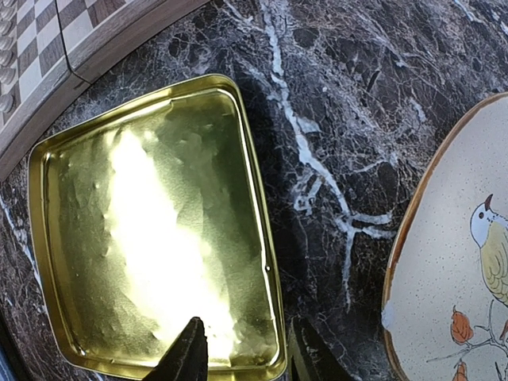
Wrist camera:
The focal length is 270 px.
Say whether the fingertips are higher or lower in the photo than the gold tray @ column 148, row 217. lower
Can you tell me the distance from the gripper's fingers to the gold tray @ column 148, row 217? 9.2 cm
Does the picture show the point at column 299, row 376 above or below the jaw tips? below
